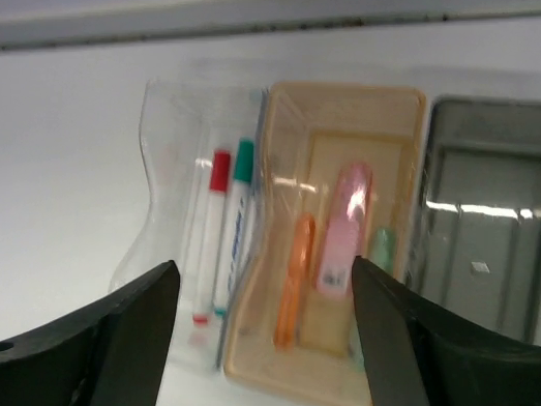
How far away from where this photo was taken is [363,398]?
0.196 m

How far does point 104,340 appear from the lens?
8.6cm

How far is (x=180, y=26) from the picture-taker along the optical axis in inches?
13.24

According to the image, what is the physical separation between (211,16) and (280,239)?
0.191m

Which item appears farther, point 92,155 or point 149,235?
point 92,155

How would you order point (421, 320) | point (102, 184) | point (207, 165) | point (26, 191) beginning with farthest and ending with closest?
point (26, 191) > point (102, 184) > point (207, 165) > point (421, 320)

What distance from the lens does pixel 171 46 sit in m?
0.329

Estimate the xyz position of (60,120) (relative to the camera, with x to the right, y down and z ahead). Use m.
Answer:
(-0.181, -0.071, 0.357)

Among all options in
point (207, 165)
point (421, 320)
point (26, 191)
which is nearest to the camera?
point (421, 320)

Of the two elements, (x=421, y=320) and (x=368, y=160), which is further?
(x=368, y=160)

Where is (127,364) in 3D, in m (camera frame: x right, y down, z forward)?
(-0.034, 0.039, 0.097)

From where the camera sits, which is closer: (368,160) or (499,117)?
(499,117)

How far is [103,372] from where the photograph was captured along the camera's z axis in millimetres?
84

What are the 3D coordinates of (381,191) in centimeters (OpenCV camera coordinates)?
(7.0, -0.7, 25.6)

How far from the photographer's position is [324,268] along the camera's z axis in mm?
253

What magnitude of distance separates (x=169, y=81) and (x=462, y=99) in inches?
8.63

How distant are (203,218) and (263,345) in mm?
99

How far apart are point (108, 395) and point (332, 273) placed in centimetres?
18.0

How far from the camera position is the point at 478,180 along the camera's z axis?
0.241 meters

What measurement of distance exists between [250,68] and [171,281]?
206mm

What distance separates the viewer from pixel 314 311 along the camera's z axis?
26.1 cm

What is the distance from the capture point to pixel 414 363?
78mm

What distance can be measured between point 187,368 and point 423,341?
25.2 centimetres
